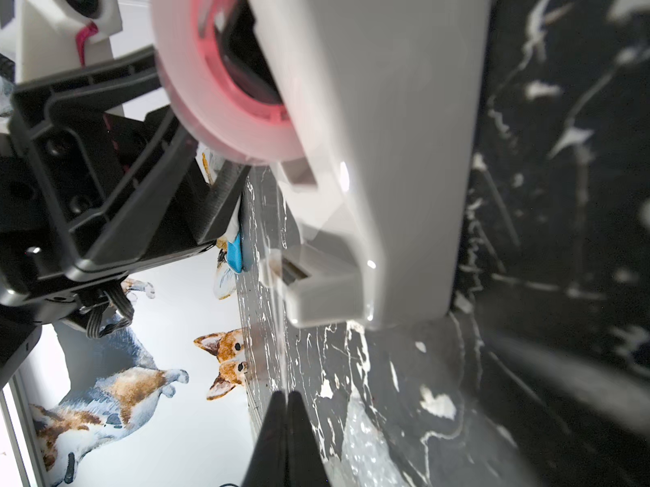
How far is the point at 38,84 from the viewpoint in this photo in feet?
0.272

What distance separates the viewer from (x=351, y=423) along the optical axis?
147mm

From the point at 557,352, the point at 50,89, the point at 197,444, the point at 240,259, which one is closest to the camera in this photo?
the point at 557,352

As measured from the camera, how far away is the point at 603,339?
0.178 ft

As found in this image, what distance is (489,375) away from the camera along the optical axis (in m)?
0.074

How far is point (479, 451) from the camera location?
0.262ft

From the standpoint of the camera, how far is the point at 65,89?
8.7cm

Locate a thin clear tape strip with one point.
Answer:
(282, 337)

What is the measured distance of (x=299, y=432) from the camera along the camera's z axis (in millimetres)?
70

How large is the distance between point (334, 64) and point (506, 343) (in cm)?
6.9

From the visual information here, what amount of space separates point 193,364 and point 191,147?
0.605 metres

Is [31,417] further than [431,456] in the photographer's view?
Yes

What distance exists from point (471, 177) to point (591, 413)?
0.049 metres

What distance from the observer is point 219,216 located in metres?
0.130

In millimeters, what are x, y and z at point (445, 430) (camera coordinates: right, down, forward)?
(37, 54, 90)

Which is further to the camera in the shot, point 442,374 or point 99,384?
point 99,384

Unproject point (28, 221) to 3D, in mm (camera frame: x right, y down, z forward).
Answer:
(-104, -7, 84)

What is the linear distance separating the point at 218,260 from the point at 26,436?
1.594 feet
